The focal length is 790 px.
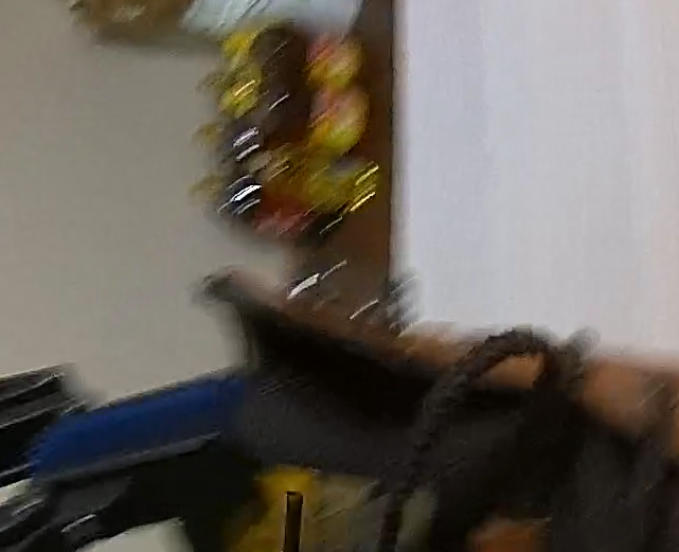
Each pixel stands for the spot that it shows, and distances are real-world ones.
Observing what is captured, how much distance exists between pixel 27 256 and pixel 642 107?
66.01 inches

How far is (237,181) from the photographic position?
194.1 centimetres

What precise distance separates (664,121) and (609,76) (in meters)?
0.047

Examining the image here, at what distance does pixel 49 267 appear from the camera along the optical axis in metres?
1.793

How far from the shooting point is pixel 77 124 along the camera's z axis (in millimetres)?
1944

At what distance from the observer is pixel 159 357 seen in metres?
1.857

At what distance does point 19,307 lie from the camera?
1729 mm

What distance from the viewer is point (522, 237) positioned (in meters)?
0.414

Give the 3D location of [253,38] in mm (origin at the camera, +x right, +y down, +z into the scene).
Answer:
(-215, -628, 1998)

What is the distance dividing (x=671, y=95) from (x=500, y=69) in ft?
0.440

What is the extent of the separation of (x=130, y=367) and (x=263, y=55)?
0.844m

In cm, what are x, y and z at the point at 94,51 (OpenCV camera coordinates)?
(-65.4, -63.4, 203.4)

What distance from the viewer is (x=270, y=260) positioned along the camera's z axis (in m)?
2.069

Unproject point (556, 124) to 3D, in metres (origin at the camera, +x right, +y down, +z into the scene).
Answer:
(0.113, -0.082, 0.399)

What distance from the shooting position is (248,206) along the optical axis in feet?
6.355

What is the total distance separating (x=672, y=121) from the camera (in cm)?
32.8

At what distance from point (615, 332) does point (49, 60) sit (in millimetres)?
1944
